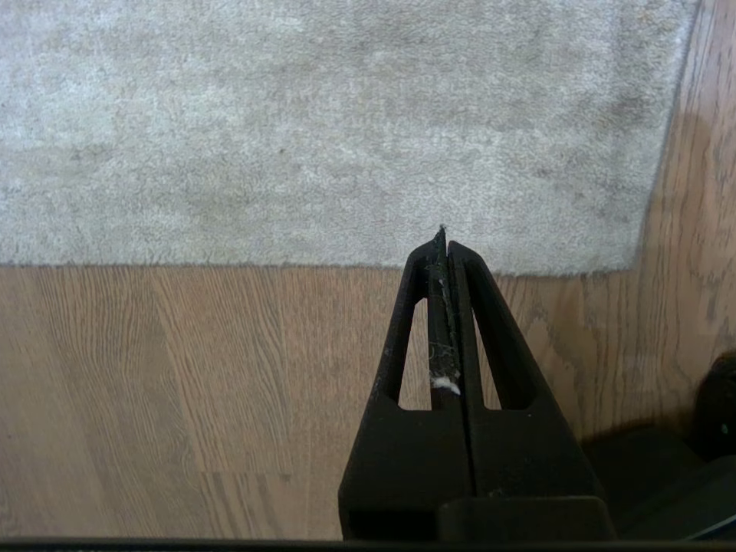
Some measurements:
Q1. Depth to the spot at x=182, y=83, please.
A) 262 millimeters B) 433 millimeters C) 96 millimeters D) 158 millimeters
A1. B)

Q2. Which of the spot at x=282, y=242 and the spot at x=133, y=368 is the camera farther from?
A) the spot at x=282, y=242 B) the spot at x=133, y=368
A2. B)

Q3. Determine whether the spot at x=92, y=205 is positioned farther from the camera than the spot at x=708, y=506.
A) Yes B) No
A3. A)

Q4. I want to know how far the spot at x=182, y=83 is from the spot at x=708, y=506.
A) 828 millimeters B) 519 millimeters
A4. B)

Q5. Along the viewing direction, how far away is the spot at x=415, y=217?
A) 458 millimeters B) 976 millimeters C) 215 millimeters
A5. A)

